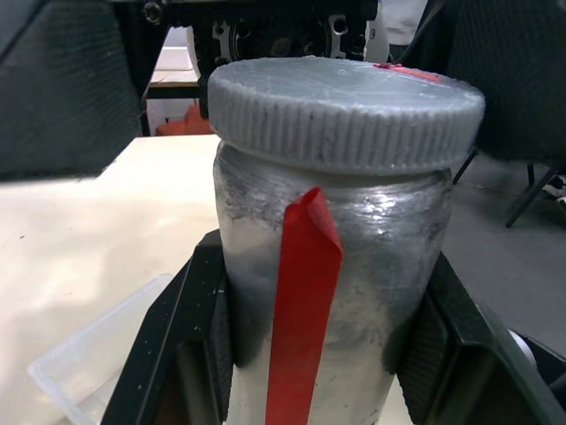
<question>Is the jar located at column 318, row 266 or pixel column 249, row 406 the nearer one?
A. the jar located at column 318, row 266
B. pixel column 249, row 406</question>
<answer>A</answer>
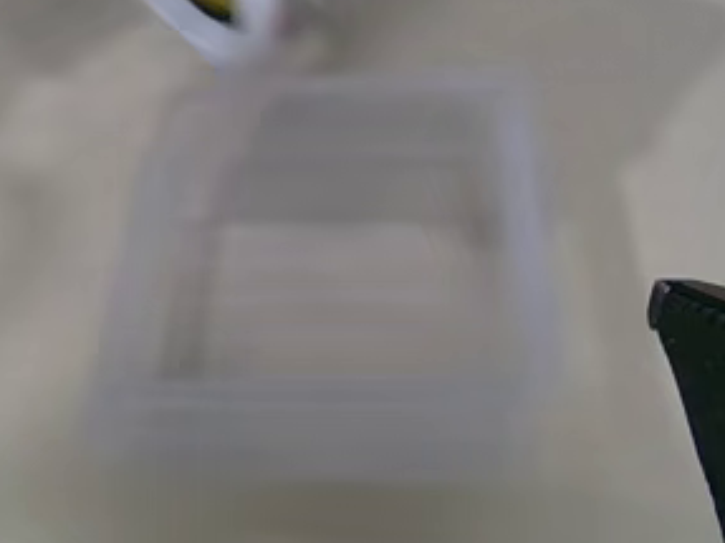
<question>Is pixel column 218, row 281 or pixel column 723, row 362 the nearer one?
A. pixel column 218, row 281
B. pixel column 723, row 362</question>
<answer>B</answer>
